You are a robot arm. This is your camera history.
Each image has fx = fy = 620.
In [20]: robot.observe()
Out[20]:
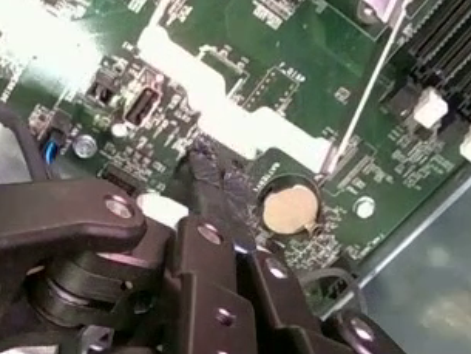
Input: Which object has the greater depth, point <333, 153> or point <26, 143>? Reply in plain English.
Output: Looks like point <333, 153>.
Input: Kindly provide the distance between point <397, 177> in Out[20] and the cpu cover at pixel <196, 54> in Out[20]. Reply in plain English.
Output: 83 mm
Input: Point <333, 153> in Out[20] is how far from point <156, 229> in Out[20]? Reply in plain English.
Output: About 105 mm.
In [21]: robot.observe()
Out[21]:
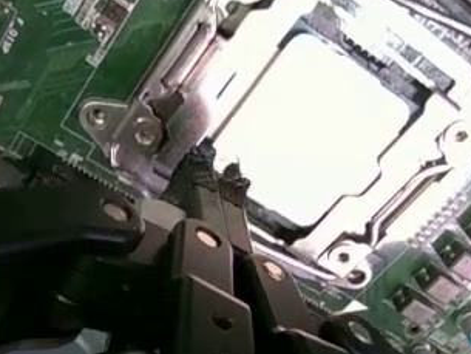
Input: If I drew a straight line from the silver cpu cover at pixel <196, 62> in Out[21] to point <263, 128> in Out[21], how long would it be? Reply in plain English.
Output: Around 24 mm, point to point.
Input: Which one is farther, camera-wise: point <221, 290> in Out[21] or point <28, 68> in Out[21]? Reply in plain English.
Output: Point <28, 68> in Out[21] sits farther back.
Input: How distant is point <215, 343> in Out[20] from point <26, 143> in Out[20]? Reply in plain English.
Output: My estimate is 117 mm.
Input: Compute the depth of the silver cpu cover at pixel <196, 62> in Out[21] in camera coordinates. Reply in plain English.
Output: The camera is 155 mm from the silver cpu cover at pixel <196, 62> in Out[21].
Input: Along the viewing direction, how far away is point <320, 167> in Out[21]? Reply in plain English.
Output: Roughly 169 mm.
